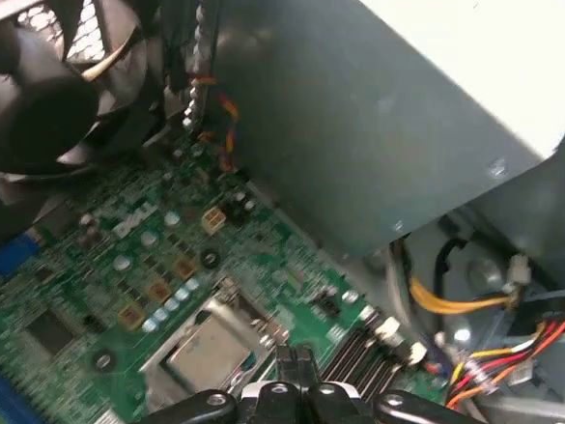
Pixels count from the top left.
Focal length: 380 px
I need to know which is nearer the camera, the green motherboard seen at (108, 268) or the spot at pixel (515, 107).

the spot at pixel (515, 107)

Given the black fan seen at (30, 101) and the spot at pixel (326, 63), return the one farther from the camera.

the spot at pixel (326, 63)

More than 7.1 centimeters between the camera and the spot at pixel (462, 117)?

yes

how far apart the black fan seen at (30, 101) and the spot at pixel (462, 117)
[cm]

about 12.9 centimeters

